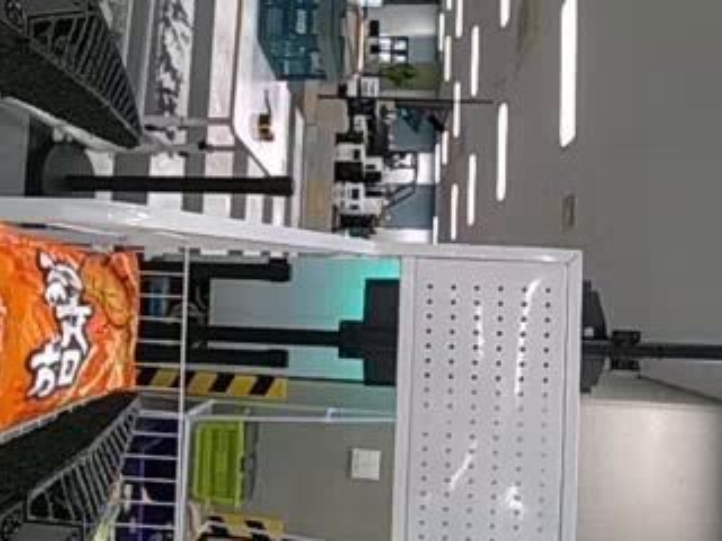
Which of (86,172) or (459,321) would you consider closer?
(459,321)

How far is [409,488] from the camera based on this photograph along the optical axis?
1.754 ft

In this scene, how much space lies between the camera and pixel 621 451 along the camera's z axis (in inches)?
83.20

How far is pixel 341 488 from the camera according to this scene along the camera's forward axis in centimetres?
215.9

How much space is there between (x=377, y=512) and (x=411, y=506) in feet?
5.925

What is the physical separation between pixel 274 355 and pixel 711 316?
6.672 feet

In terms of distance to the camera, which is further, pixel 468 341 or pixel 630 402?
pixel 630 402

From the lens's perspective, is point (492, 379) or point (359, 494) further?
point (359, 494)

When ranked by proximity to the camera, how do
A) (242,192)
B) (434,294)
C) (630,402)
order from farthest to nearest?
(630,402), (242,192), (434,294)

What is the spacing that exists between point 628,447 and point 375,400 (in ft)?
3.538

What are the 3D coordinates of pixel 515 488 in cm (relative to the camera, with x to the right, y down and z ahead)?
(16.5, 23.4, 53.1)

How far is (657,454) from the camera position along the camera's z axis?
6.899 ft

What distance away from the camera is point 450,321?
0.527m

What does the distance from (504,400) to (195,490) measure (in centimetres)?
169.5

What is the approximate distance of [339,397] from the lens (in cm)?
218.9

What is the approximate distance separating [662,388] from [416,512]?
234.7 centimetres

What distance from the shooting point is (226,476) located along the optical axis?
1844 millimetres

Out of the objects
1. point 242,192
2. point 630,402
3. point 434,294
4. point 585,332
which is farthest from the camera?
point 630,402

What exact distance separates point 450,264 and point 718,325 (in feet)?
7.729

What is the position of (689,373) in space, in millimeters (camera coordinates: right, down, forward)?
(1568, 492, 2410)

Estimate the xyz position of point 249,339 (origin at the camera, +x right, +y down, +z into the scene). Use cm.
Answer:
(-33.8, 20.8, 146.1)

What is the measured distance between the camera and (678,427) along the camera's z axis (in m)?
2.107

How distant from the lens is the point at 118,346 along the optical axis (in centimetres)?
49.0
